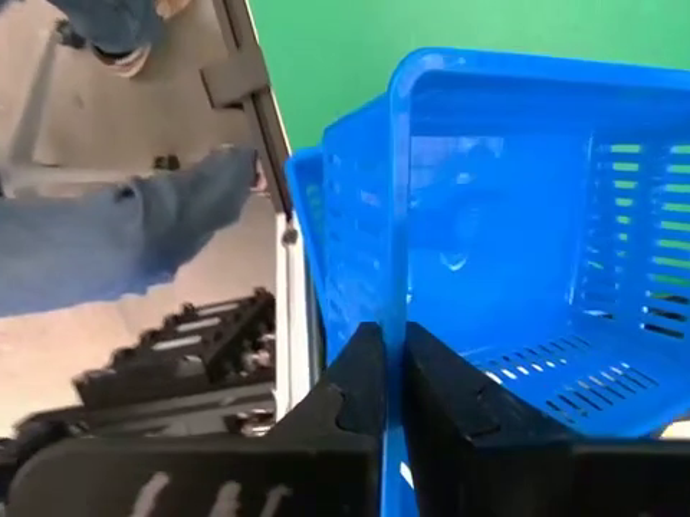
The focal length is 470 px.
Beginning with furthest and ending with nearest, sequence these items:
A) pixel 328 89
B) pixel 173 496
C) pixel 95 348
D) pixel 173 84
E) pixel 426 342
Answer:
pixel 95 348 > pixel 173 84 > pixel 328 89 > pixel 426 342 > pixel 173 496

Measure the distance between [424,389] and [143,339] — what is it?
45.2 centimetres

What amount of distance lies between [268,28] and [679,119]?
0.222 metres

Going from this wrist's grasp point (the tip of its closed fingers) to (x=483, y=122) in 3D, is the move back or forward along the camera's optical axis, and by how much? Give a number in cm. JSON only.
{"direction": "forward", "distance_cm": 4.7}

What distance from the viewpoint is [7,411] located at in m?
1.328

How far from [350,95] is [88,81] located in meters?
0.993

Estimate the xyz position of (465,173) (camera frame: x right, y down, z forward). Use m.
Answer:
(0.044, -0.031, 0.171)

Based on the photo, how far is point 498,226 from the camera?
0.182m

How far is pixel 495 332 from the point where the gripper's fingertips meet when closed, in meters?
0.098

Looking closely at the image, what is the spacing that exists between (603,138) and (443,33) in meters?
0.125

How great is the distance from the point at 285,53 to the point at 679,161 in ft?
0.706

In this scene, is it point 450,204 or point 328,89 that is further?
point 328,89

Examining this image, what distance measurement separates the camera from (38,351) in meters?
1.265

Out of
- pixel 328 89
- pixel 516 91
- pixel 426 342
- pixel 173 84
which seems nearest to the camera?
pixel 426 342

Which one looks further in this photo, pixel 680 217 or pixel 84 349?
pixel 84 349

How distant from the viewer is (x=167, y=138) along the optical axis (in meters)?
1.052

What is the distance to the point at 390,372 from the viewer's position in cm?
9.0

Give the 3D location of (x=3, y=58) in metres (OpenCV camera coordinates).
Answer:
(-0.747, -0.438, 1.006)

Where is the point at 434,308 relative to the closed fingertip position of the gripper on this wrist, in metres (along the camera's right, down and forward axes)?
(0.024, 0.000, 0.067)

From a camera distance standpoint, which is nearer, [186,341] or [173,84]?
[186,341]

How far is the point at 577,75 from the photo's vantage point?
110 mm

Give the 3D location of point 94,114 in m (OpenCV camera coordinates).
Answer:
(-0.575, -0.331, 1.059)

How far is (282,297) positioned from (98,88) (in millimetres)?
998

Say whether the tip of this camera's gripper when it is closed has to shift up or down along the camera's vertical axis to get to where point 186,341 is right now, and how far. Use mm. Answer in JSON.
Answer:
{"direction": "down", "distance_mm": 58}

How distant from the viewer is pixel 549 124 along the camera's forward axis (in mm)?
166

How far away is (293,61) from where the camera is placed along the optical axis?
0.284 metres

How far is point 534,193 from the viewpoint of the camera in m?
0.186
